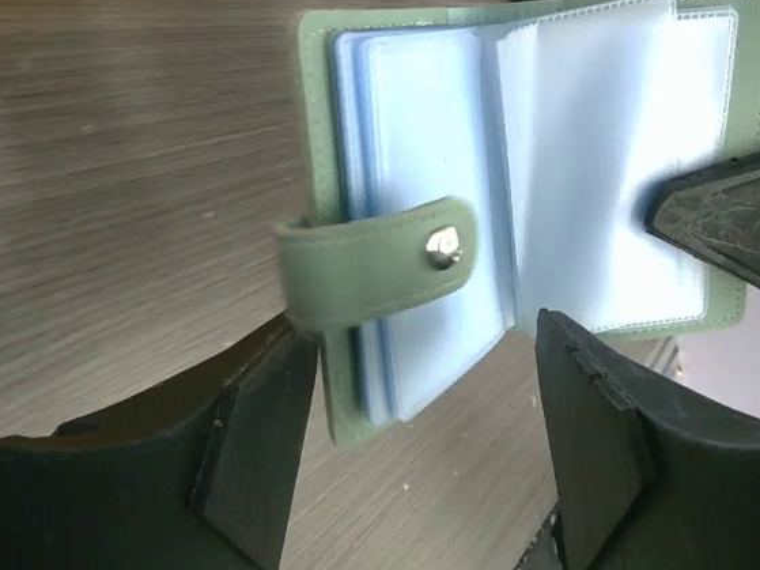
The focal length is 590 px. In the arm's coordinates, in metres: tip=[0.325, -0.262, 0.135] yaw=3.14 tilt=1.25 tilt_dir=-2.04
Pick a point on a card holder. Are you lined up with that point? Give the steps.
Card holder: at (505, 117)
Going straight down, the gripper lands at: (422, 317)
Gap right in the image: about 0.008 m
Gap up in the image: about 0.051 m
Image right, in the arm's axes = (cos(yaw), sin(yaw)) = (cos(3.14), sin(3.14)) = (-1.000, 0.002)
Image up, in the arm's axes = (-sin(yaw), cos(yaw)) = (-0.002, -1.000)
Move = gap right * image right + gap up * image up = 0.008 * (-1.000, 0.002) + 0.051 * (-0.002, -1.000) = (-0.008, -0.051) m
Target = tip + move = (0.325, -0.262) + (-0.008, -0.051) = (0.317, -0.313) m
Length of the move = sqrt((-0.008)^2 + (-0.051)^2) = 0.052 m
Lined up (within 0.02 m)? 0.052 >= 0.02, so no
